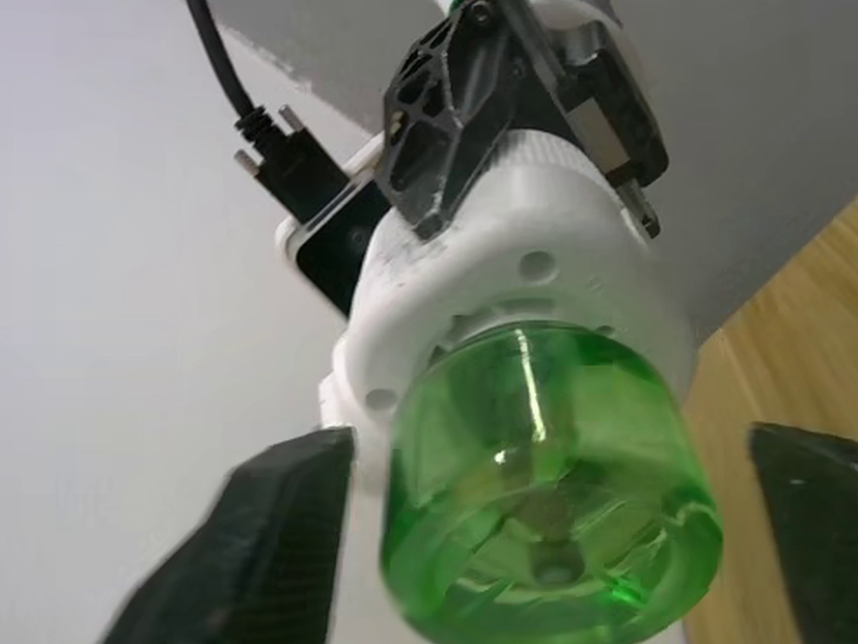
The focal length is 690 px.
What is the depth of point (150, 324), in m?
0.477
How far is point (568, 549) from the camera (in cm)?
9.5
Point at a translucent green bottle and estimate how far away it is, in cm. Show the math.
Position in the image: (554, 531)
Opposite edges: (381, 554), (688, 440)
Size in pixels = sqrt((688 - 381)^2 + (554 - 440)^2) = 327 px
True size: about 4.4 cm
Depth = focal length * true size / size in pixels = 690 * 4.4 / 327 = 9.3 cm
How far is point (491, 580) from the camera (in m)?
0.097
